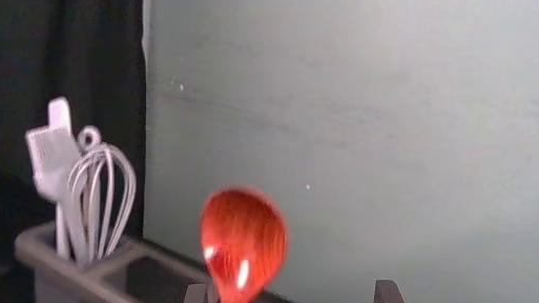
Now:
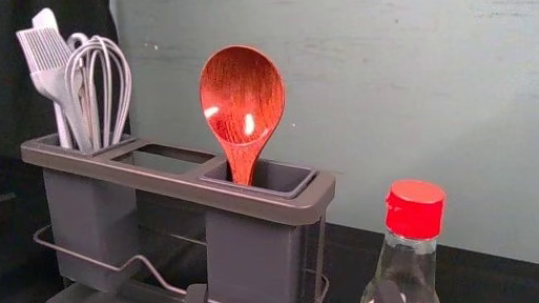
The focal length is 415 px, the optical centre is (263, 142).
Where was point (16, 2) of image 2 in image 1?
[51, 31]
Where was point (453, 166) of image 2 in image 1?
[466, 258]
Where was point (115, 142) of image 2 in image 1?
[110, 250]
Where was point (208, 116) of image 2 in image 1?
[206, 251]
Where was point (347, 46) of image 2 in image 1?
[372, 119]
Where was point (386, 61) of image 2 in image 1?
[410, 140]
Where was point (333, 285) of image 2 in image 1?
out of view
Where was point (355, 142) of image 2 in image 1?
[368, 215]
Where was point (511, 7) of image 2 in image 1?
out of view
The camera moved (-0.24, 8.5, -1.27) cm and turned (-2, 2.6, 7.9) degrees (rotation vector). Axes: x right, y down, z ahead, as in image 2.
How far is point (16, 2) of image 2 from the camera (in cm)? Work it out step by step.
In image 1: (51, 31)
Lens distortion: small
Without the rotation = (51, 31) rotated by (2, -2.6, -7.9) degrees = (10, 45)
Disparity in y = 45 - 2 = 43 px
Pixels from centre = 45 - 142 = -97 px
Depth = (focal length * move down - pixels from centre * move ahead) / disparity = (415 * 8.5 - (-97) * (-1.27)) / 43 = (3527.5 - 123.19) / 43 = 3404.31 / 43 = 79.2 cm
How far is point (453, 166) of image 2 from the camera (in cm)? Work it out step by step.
In image 1: (466, 258)
Lens distortion: small
Without the rotation = (466, 258) rotated by (2, -2.6, -7.9) degrees = (454, 214)
Disparity in y = 214 - 166 = 48 px
Pixels from centre = 214 - 142 = 72 px
Depth = (focal length * move down - pixels from centre * move ahead) / disparity = (415 * 8.5 - 72 * (-1.27)) / 48 = (3527.5 - (-91.44)) / 48 = 3618.94 / 48 = 75.4 cm
